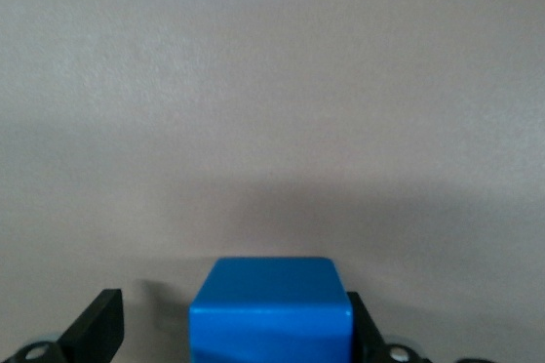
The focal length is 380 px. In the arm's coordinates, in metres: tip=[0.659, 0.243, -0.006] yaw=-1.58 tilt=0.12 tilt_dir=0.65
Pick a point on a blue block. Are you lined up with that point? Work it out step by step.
Blue block: pixel (272, 325)
Spot straight below the gripper: (235, 301)
Error right in the image ~ 0.018 m
Error up in the image ~ 0.012 m, ignoring height (the point only appears below the landing spot because of the viewpoint)
Image right, in the arm's axes = (cos(yaw), sin(yaw)) = (cos(-1.58), sin(-1.58)) = (-0.009, -1.000)
Image up, in the arm's axes = (-sin(yaw), cos(yaw)) = (1.000, -0.009)
Move = error right * image right + error up * image up = 0.018 * (-0.009, -1.000) + 0.012 * (1.000, -0.009) = (0.012, -0.018) m
Target = tip + move = (0.659, 0.243) + (0.012, -0.018) = (0.671, 0.225) m
Length of the move = sqrt(0.012**2 + (-0.018)**2) = 0.022 m
Lined up (within 0.02 m)? 0.022 >= 0.02, so no
